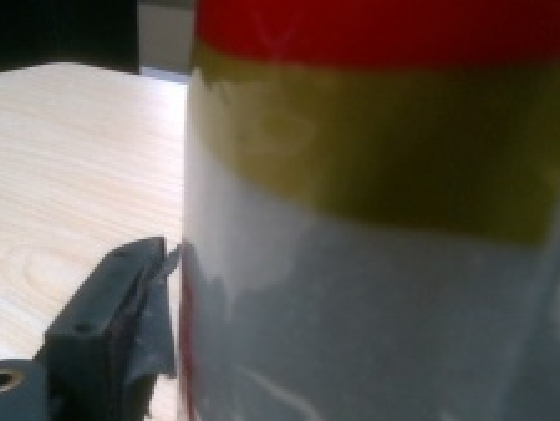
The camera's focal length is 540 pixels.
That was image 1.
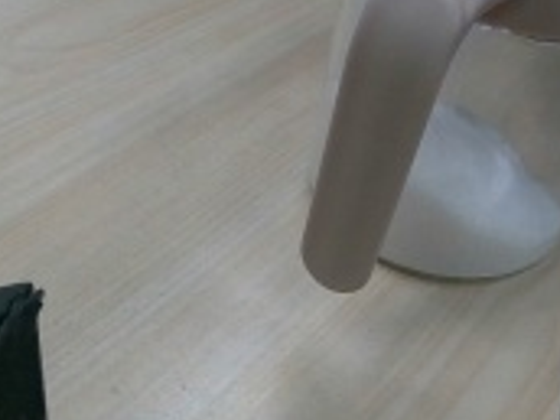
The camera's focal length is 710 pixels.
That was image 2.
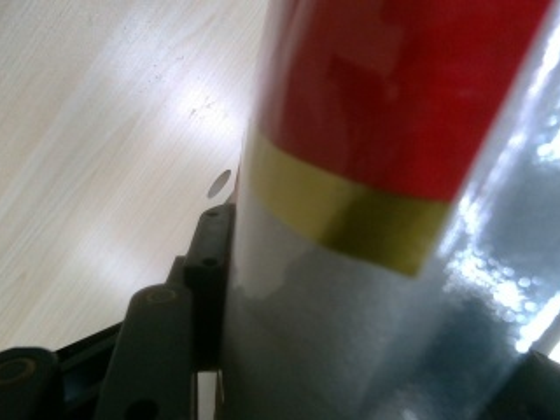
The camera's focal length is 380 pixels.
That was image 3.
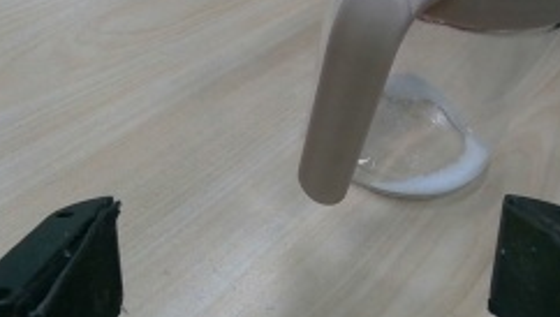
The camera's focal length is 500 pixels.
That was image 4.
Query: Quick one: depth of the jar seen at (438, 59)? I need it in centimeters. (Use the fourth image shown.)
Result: The camera is separated from the jar seen at (438, 59) by 15.6 cm.
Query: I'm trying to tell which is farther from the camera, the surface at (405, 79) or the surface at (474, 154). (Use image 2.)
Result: Of the two, the surface at (405, 79) and the surface at (474, 154), the farther is the surface at (474, 154).
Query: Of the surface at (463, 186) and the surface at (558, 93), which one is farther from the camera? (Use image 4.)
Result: Checking the surface at (558, 93) against the surface at (463, 186), the farther from the camera turns out to be the surface at (558, 93).
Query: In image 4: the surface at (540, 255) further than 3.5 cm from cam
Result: yes
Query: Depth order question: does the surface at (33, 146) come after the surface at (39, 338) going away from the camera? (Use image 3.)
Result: no
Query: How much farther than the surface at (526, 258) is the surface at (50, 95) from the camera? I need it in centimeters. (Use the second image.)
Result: The surface at (50, 95) is farther from the camera than the surface at (526, 258) by 3.8 cm.
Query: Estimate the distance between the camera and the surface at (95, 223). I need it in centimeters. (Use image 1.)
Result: The surface at (95, 223) has a depth from the camera of 31.5 cm.
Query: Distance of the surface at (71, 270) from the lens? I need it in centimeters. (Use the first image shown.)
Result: The surface at (71, 270) has a depth from the camera of 26.7 cm.
